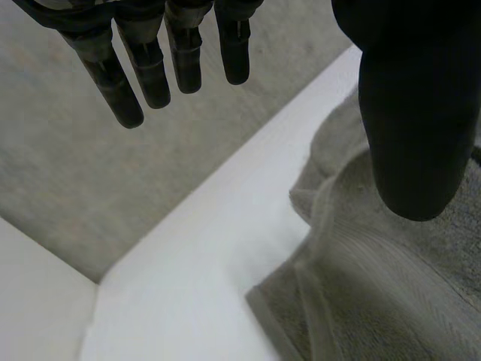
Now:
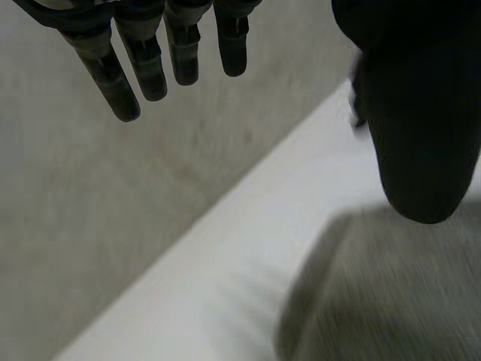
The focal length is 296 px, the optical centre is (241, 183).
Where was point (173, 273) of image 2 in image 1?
[242, 173]
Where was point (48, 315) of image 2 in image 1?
[140, 205]
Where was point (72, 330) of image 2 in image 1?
[158, 219]
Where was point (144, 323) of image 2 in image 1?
[222, 208]
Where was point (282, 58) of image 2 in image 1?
out of view
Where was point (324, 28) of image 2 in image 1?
out of view
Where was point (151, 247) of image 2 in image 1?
[218, 156]
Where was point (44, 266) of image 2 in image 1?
[135, 166]
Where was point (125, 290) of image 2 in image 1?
[198, 190]
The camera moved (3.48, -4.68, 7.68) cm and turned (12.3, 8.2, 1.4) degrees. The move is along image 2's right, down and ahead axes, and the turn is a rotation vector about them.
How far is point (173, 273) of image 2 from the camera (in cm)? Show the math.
Match in image 1: (242, 173)
Lens distortion: small
Without the rotation = (242, 173) rotated by (-12.3, -8.2, -1.4) degrees = (199, 238)
Parallax in y = 238 - 273 = -35 px
Pixels from centre = 238 - 183 = 55 px
Depth = (focal length × move down - pixels from centre × move ahead) / parallax = (296 × (-4.68) - 55 × 7.68) / (-35) = (-1385.28 - 422.4) / (-35) = -1807.68 / (-35) = 51.6 cm
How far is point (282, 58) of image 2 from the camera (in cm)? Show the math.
Match in image 1: out of view, so can't triangulate
Depth by eye ≈ 78.3 cm
